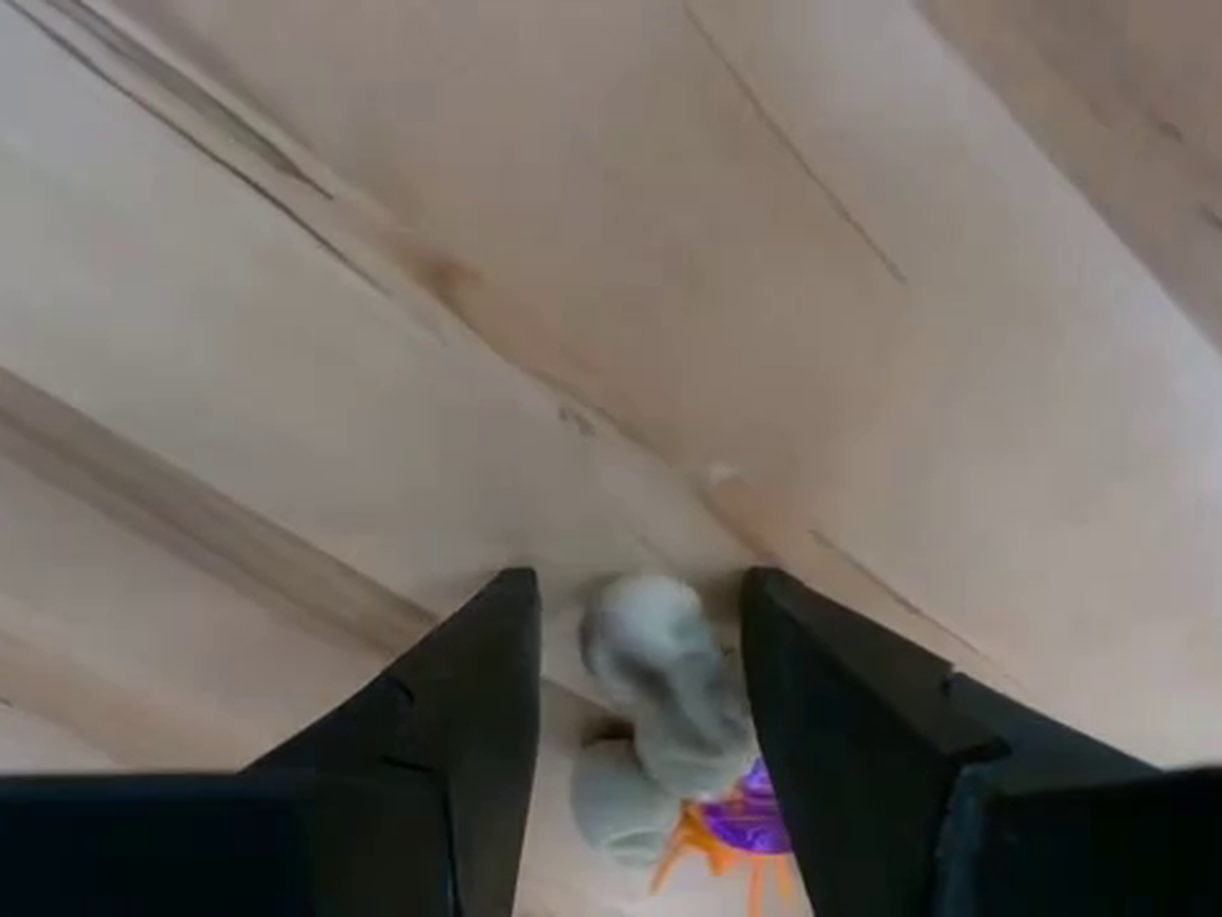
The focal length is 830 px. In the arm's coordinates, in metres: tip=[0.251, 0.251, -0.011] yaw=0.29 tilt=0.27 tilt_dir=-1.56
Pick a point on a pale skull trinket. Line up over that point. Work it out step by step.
Pale skull trinket: pixel (655, 668)
Going straight down, the gripper lands at: (653, 599)
Gap right in the image: about 0.000 m
Gap up in the image: about -0.006 m
Image right, in the arm's axes = (cos(yaw), sin(yaw)) = (cos(0.29), sin(0.29)) = (0.958, 0.286)
Image up, in the arm's axes = (-sin(yaw), cos(yaw)) = (-0.286, 0.958)
Move = gap right * image right + gap up * image up = 0.000 * (0.958, 0.286) + (-0.006) * (-0.286, 0.958) = (0.002, -0.006) m
Goal = tip + move = (0.251, 0.251) + (0.002, -0.006) = (0.253, 0.245) m
Length of the move = sqrt(0.002^2 + (-0.006)^2) = 0.006 m
Already lined up (within 0.02 m)? 0.006 < 0.02, so yes
